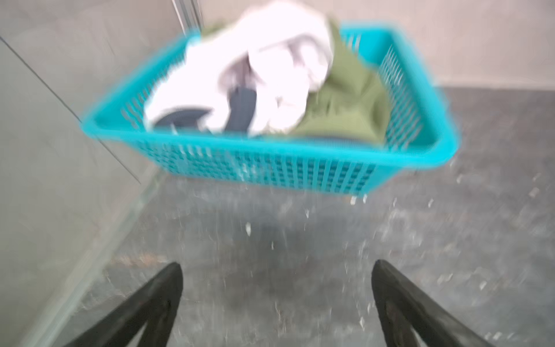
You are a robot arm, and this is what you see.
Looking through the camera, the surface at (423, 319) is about 2.4 inches away.
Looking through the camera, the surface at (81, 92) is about 9.7 inches away.
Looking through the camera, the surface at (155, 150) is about 8.6 inches away.
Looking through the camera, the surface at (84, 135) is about 9.8 inches away.
